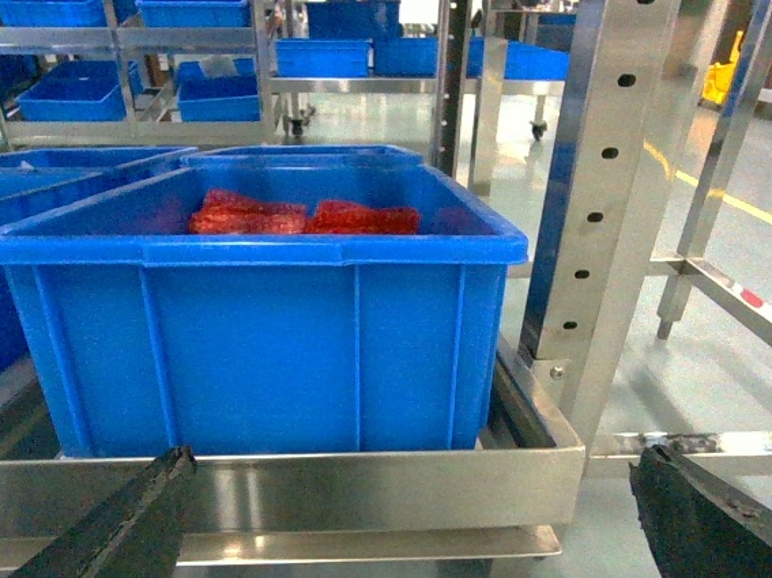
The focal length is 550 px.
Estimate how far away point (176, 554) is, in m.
0.092
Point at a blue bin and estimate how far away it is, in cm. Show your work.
Position in the image: (213, 343)
Edge pixels: (16, 305), (501, 295)
Size in pixels = sqrt((501 - 16)**2 + (305 - 295)**2) = 485 px
Actual size ~ 31.6 cm
Depth = focal length * actual size / size in pixels = 550 * 31.6 / 485 = 35.8 cm
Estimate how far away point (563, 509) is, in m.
0.413
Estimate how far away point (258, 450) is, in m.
0.403
